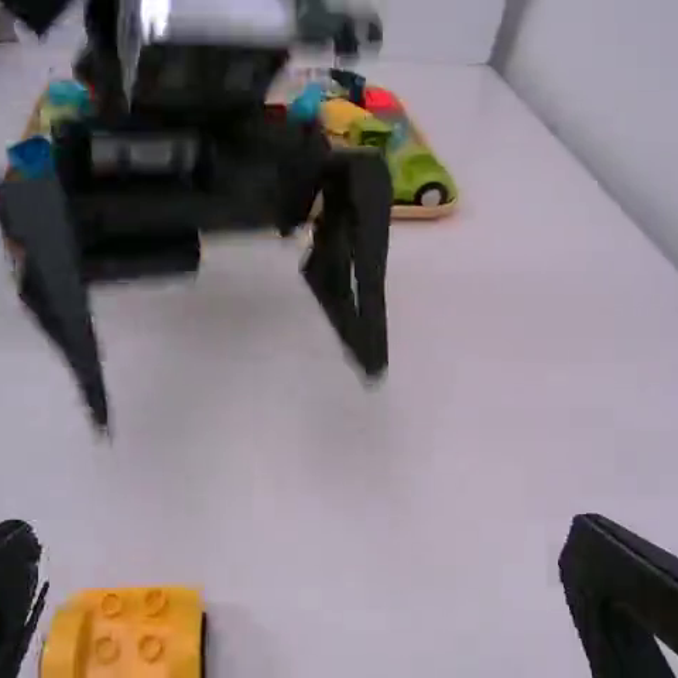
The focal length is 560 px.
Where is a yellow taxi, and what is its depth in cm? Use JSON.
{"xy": [132, 640], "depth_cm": 20.6}
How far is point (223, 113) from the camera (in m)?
0.21
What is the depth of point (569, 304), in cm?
40.9
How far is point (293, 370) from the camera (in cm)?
33.9
